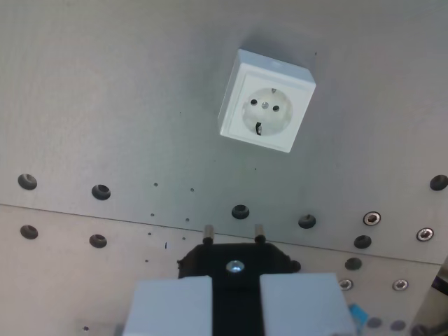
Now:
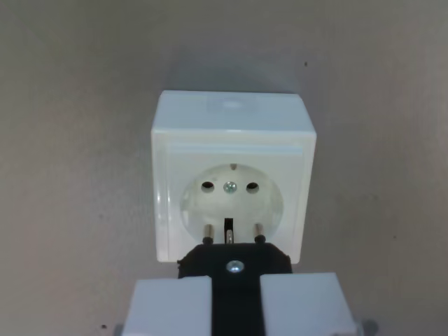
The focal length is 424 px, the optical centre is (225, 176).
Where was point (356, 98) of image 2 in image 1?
[336, 78]
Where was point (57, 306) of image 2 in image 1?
[133, 165]
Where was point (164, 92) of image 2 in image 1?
[239, 49]
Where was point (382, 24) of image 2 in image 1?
[358, 43]
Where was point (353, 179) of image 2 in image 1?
[324, 125]
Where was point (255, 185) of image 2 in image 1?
[277, 108]
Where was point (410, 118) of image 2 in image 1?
[361, 97]
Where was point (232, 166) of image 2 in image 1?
[273, 90]
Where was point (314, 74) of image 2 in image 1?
[318, 60]
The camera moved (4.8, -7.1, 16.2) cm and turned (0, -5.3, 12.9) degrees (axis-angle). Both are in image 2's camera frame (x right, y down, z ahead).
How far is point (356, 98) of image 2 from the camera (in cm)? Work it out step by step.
Match in image 1: (336, 78)
Lens distortion: small
Corrected for the turn = (336, 78) rotated by (0, 5.3, -12.9) degrees = (353, 48)
Disparity in y = 48 − 98 = -50 px
Pixels from centre = 48 − 176 = -128 px
Depth = (focal length × move down − pixels from centre × move ahead) ÷ disparity = (424 × (-7.1) − (-128) × 16.2) ÷ (-50) = (-3010.4 − (-2073.6)) ÷ (-50) = -936.8 ÷ (-50) = 18.7 cm
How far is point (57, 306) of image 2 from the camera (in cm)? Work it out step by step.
Match in image 1: (133, 165)
Lens distortion: small
Corrected for the turn = (133, 165) rotated by (0, 5.3, -12.9) degrees = (173, 181)
Disparity in y = 181 − 306 = -125 px
Pixels from centre = 181 − 176 = 5 px
Depth = (focal length × move down − pixels from centre × move ahead) ÷ disparity = (424 × (-7.1) − 5 × 16.2) ÷ (-125) = (-3010.4 − 81) ÷ (-125) = -3091.4 ÷ (-125) = 24.7 cm
